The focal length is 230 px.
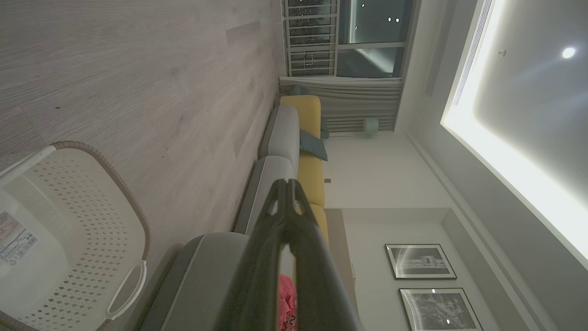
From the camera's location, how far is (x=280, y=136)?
2.326 m

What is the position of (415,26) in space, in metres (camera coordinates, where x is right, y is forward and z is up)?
(2.034, 3.550, 2.143)

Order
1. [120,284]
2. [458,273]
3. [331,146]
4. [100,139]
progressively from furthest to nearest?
[331,146] > [458,273] > [100,139] > [120,284]

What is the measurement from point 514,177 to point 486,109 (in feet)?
3.627

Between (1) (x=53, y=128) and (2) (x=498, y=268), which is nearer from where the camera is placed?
(1) (x=53, y=128)

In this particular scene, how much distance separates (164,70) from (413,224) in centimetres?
331.1

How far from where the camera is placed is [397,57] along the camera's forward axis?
4.282 m

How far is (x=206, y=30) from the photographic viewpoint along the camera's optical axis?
1130mm

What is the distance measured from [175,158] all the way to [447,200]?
3.311 meters

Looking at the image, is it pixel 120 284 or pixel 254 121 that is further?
pixel 254 121

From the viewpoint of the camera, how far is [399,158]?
12.285ft

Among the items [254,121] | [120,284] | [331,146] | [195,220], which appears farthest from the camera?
[331,146]

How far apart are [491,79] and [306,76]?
2796mm

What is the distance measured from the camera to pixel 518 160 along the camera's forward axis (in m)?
2.488

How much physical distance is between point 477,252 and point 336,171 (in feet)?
6.286

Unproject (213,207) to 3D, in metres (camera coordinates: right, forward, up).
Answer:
(-0.413, 1.185, -0.266)

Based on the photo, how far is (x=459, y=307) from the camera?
2.126m

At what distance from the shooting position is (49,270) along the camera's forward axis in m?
0.397

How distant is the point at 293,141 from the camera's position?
2323mm

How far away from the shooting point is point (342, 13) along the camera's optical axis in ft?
12.592

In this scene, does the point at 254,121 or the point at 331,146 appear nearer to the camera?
the point at 254,121

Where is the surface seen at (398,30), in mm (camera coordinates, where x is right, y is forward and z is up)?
(1977, 4016, 2336)

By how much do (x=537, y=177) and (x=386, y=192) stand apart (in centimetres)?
154.7
